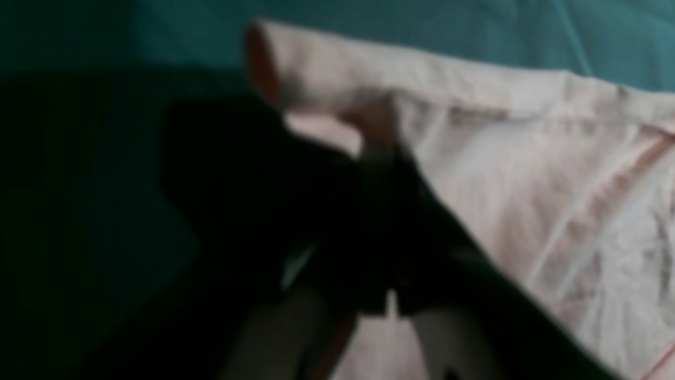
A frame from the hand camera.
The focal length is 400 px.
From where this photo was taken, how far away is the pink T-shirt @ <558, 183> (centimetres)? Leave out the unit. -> 20.9
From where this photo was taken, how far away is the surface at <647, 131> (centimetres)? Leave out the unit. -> 26.3
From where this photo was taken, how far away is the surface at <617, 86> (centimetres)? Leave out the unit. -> 24.0
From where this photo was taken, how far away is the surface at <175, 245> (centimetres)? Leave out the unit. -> 11.6
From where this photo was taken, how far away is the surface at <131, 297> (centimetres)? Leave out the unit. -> 11.1
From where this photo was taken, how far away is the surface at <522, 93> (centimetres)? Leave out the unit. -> 18.0
